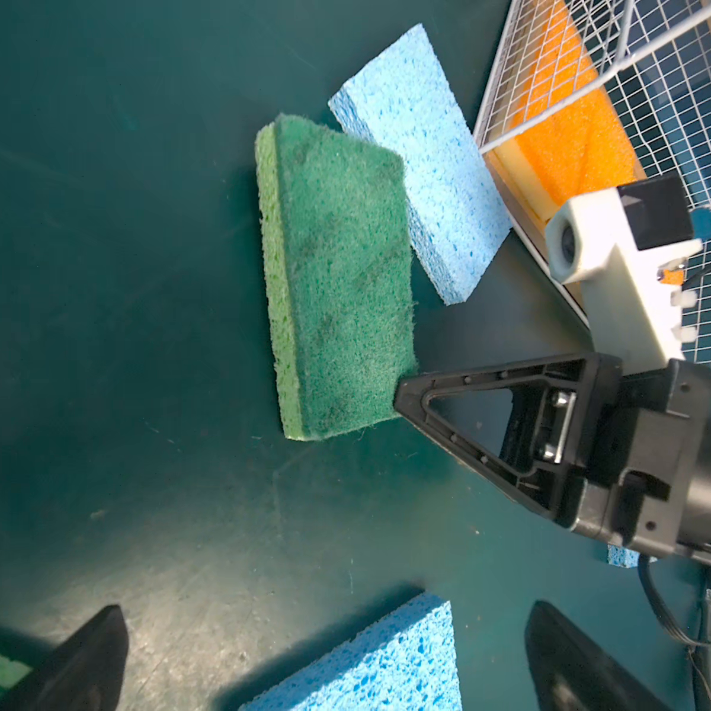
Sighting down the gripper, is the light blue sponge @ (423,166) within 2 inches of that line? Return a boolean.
false
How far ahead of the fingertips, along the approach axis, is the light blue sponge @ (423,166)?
around 6.5 inches
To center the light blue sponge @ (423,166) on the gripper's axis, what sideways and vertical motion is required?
right: 1.9 inches, then up: 3.4 inches
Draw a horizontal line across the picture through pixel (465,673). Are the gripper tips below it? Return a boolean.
false
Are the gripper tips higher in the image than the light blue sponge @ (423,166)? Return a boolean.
false
